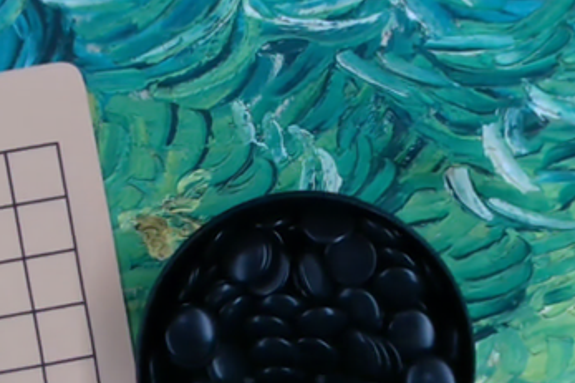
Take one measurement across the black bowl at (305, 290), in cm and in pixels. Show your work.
Real span ≈ 12.2 cm
Edge pixels: (149, 299), (464, 306)
Span in the image = √((464 − 149)² + (306 − 299)²) = 315 px
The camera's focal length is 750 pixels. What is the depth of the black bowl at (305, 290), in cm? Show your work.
Distance from the camera = focal length × real span / span in the image = 750 × 12.2 / 315 = 29.0 cm
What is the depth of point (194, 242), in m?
0.290
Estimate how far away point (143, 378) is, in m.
0.291
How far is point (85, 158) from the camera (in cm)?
33.4
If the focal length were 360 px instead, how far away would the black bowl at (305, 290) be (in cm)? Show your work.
Distance from the camera = focal length × real span / span in the image = 360 × 12.2 / 315 = 13.9 cm
